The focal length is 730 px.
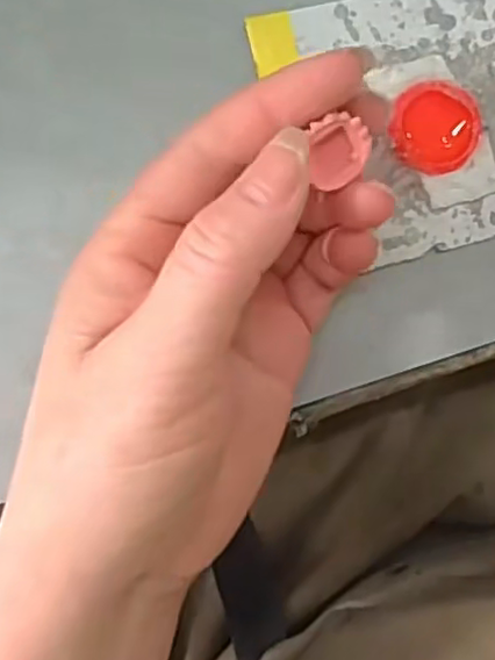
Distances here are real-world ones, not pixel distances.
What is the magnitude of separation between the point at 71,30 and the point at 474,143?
0.136m

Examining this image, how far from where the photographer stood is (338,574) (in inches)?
13.86

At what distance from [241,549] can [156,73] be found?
0.224 meters

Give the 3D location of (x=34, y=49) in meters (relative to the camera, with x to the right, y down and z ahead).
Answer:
(-0.067, -0.090, 0.232)

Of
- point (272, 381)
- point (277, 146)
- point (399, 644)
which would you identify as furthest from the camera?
point (399, 644)

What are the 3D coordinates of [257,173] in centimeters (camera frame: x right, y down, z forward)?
(0.3, -3.8, 17.1)

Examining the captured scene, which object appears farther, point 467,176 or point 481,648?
point 481,648

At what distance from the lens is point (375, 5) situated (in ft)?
0.740

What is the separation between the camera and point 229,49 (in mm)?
229

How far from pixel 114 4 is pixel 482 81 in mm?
125

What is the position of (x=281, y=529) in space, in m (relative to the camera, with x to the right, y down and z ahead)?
(0.018, 0.089, 0.357)

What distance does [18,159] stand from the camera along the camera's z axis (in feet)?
0.774

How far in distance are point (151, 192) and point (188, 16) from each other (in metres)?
0.084

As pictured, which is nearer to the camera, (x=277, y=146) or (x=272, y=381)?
(x=277, y=146)

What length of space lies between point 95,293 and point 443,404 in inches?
8.46

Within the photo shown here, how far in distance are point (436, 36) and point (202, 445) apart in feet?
0.497

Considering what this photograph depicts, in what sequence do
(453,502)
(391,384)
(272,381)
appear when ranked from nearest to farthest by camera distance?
(272,381) < (391,384) < (453,502)

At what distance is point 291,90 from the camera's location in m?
0.169

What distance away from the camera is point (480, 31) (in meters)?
0.225

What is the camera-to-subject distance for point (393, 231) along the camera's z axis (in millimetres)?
230

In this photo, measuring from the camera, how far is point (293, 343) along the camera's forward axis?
8.53 inches

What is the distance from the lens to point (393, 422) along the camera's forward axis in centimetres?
35.4
